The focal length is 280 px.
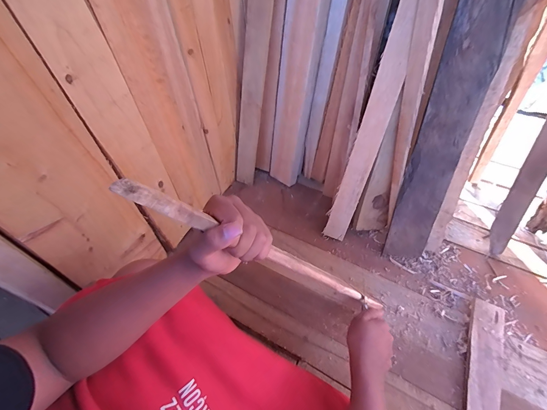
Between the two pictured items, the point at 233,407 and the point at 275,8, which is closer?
the point at 233,407

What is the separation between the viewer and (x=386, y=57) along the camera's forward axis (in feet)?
1.885

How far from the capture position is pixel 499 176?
92.1 centimetres

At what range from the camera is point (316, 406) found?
1.376 ft

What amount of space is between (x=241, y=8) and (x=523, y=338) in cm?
99.0

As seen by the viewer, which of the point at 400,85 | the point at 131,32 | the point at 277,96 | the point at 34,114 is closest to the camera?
the point at 34,114

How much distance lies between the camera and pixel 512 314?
0.649m

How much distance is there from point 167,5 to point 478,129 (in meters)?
0.647

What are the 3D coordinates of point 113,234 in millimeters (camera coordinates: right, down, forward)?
(-326, 60, 570)

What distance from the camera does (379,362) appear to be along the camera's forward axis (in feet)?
1.499

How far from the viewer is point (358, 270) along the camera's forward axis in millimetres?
719

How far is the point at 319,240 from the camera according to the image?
0.783 m

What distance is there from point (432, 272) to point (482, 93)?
42.4cm

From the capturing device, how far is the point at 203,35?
597mm

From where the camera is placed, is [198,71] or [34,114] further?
[198,71]

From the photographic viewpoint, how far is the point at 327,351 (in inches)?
23.45

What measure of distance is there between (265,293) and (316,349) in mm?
168

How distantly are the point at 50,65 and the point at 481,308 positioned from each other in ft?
2.976

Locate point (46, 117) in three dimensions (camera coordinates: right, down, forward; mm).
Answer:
(-325, -125, 402)

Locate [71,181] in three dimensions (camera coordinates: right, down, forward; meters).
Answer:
(-0.328, -0.038, 0.454)

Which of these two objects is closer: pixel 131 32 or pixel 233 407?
pixel 233 407

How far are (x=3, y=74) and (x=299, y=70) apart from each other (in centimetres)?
57.1

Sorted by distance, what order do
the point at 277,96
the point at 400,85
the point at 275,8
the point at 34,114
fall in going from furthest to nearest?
the point at 277,96 → the point at 275,8 → the point at 400,85 → the point at 34,114
